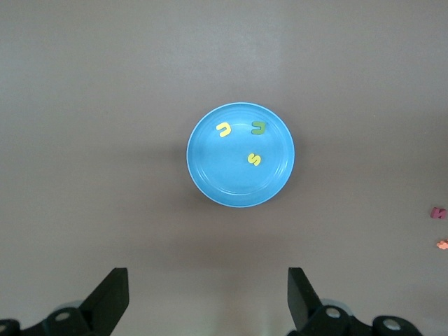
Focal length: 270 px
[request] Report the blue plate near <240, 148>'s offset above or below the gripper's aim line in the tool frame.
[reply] 7.3 centimeters up
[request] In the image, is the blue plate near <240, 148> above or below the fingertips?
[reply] above
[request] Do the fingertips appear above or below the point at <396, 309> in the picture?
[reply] above
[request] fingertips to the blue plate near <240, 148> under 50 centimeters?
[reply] yes
